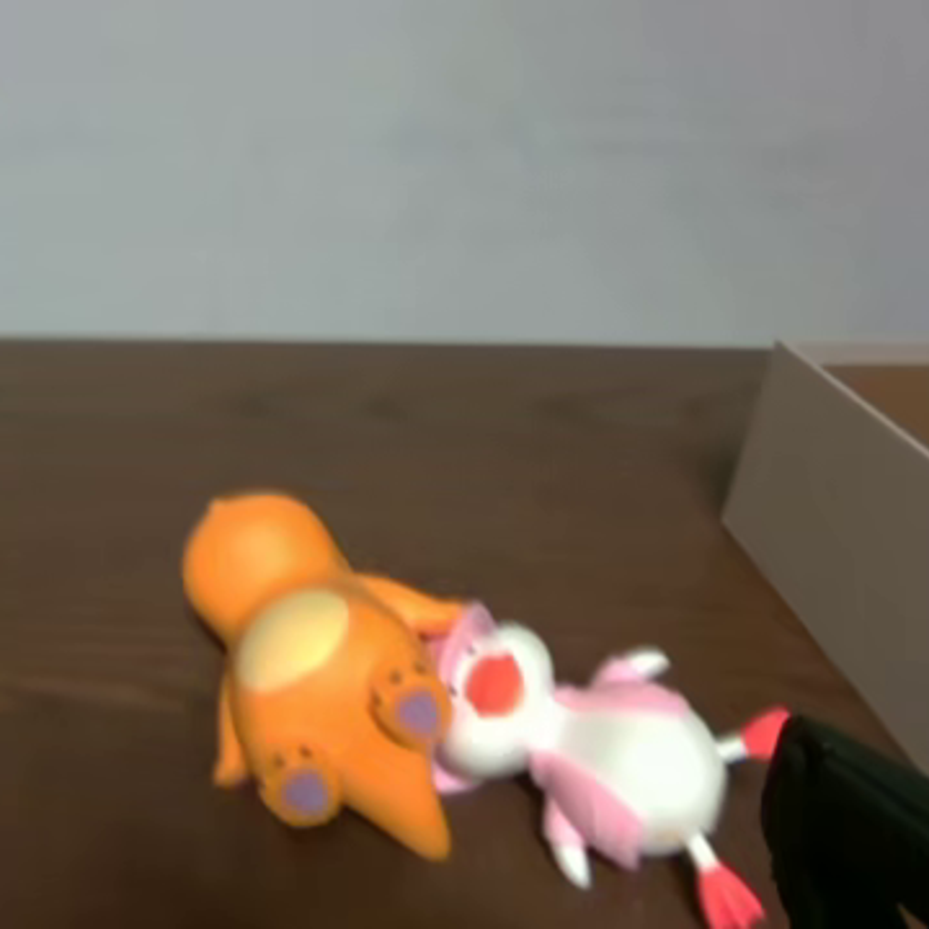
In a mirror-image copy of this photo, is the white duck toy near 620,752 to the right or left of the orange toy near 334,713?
left

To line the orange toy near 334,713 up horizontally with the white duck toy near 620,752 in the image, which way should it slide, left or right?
right

